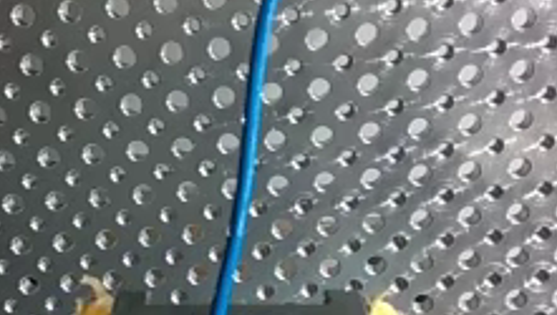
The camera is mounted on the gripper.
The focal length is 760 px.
What depth would a depth sensor at the camera report for pixel [487, 51]? Roughly is fine. -> 32 centimetres
What depth would a depth sensor at the camera report for pixel [283, 210]? Roughly is fine. -> 33 centimetres
What depth would a depth sensor at the camera report for pixel [210, 172]? Roughly is fine. -> 33 centimetres
What depth would a depth sensor at the camera report for pixel [23, 288]? Roughly is fine. -> 34 centimetres
What depth would a depth sensor at the camera report for pixel [66, 64]? Roughly is fine. -> 32 centimetres
